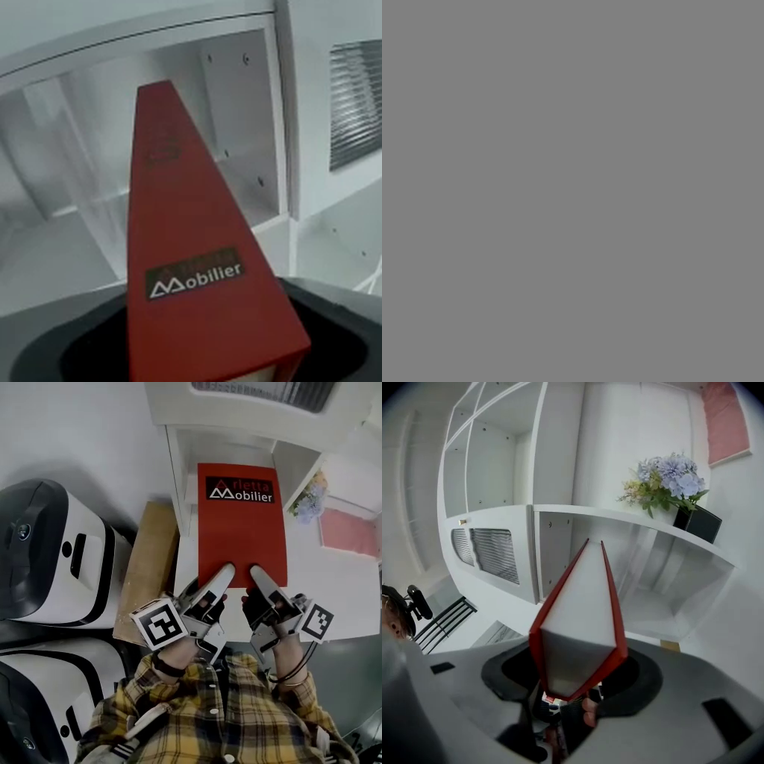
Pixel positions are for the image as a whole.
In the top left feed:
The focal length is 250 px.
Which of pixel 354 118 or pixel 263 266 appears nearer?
pixel 263 266

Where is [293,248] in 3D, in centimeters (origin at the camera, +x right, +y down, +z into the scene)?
(16.9, 9.9, 39.6)

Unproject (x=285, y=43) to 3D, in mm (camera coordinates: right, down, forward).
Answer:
(97, -152, 220)

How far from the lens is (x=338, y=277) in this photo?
0.632m

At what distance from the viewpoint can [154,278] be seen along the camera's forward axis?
0.303ft

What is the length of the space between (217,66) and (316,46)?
0.568ft

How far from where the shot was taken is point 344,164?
1.091ft

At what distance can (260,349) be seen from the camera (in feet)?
0.217

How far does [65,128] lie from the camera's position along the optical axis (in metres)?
0.230

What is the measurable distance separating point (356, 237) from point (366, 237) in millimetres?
40

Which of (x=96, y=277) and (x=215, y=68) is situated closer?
(x=96, y=277)

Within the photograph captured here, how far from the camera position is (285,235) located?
1.288 feet

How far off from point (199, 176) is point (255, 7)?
20.1 cm

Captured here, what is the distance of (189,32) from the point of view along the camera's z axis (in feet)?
0.657

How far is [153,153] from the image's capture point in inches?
5.46

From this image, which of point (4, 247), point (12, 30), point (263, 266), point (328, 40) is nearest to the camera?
point (263, 266)

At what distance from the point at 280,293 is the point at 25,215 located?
0.532 m
